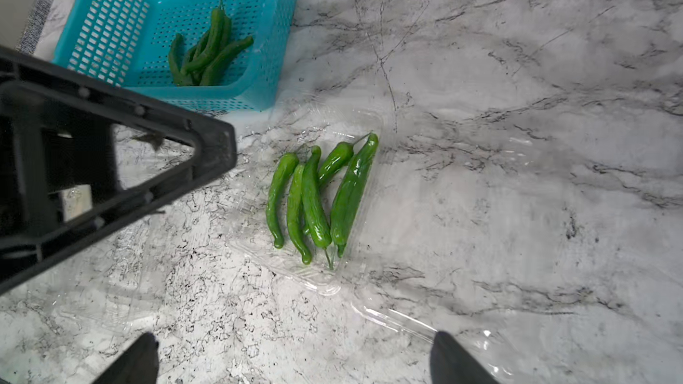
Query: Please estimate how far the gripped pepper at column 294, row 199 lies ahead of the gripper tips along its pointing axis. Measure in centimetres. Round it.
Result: 24
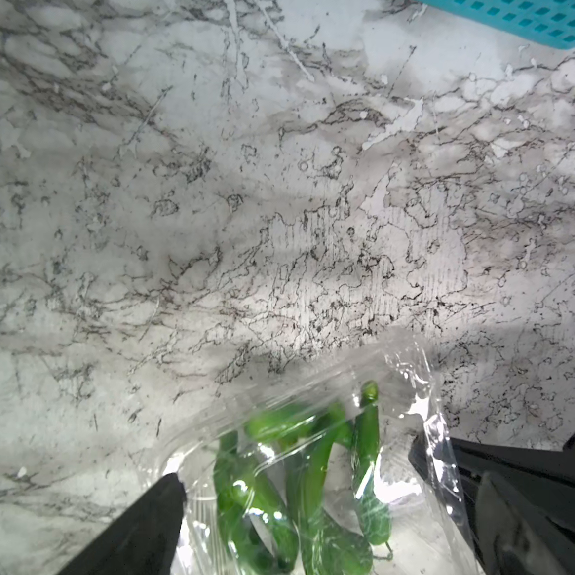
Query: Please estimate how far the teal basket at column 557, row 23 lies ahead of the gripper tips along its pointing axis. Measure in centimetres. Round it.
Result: 17
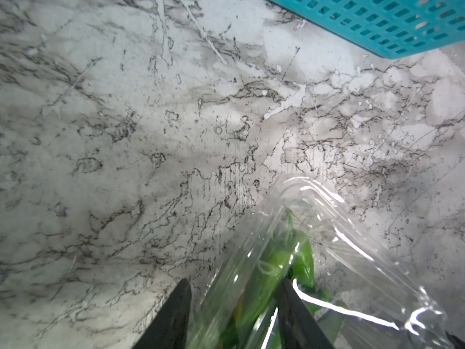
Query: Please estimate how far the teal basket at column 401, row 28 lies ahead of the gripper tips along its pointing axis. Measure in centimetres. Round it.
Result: 11
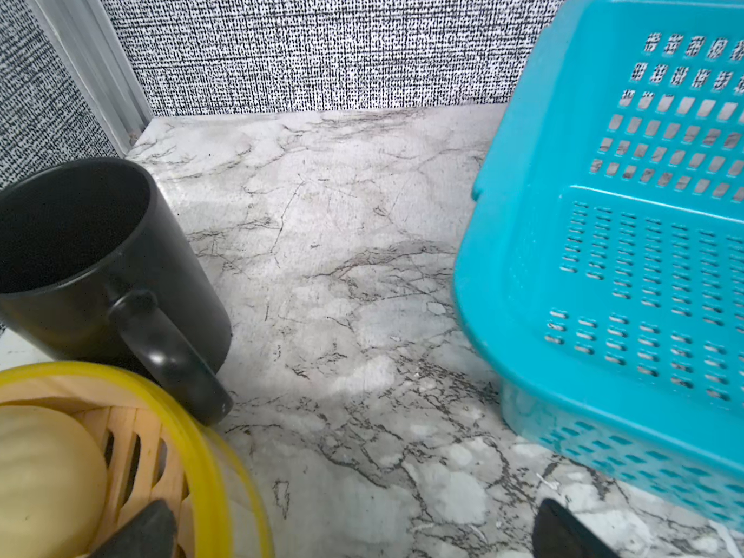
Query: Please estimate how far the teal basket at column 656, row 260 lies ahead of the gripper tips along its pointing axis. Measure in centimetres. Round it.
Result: 15
